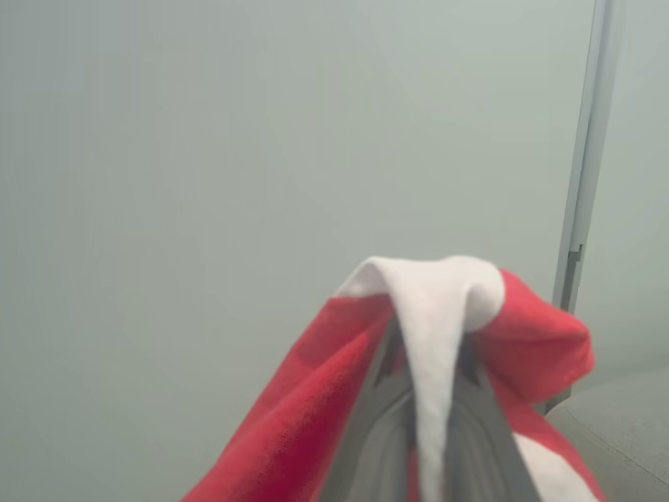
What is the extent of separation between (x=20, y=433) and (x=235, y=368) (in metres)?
0.26

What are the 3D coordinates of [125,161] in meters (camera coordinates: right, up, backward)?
(-0.235, 0.101, -0.574)

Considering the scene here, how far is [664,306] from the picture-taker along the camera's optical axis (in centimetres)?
92.7

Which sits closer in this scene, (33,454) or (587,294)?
(33,454)

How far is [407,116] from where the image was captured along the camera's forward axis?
25.77 inches

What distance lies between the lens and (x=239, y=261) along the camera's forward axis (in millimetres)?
635

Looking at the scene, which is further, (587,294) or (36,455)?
(587,294)

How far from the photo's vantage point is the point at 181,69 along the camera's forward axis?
0.57m

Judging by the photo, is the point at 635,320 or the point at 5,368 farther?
the point at 635,320

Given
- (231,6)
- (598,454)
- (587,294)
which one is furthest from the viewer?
(587,294)

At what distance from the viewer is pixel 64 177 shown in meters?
0.56

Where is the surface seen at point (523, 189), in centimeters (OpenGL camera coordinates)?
(33.3, 11.3, -74.4)

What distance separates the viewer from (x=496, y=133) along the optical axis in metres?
0.70

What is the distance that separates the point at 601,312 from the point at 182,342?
81.6 cm

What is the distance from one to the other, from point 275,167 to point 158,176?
0.448 ft

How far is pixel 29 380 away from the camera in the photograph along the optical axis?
59.5cm

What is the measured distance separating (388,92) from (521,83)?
0.24 meters

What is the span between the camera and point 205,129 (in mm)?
589

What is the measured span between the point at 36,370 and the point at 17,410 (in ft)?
0.19

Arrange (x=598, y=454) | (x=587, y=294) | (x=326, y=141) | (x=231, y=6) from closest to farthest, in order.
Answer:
(x=598, y=454)
(x=231, y=6)
(x=326, y=141)
(x=587, y=294)

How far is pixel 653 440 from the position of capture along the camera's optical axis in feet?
1.42

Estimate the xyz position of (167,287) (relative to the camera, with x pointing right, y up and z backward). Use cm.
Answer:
(-20.7, -4.8, -61.6)

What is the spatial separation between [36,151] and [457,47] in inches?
21.33
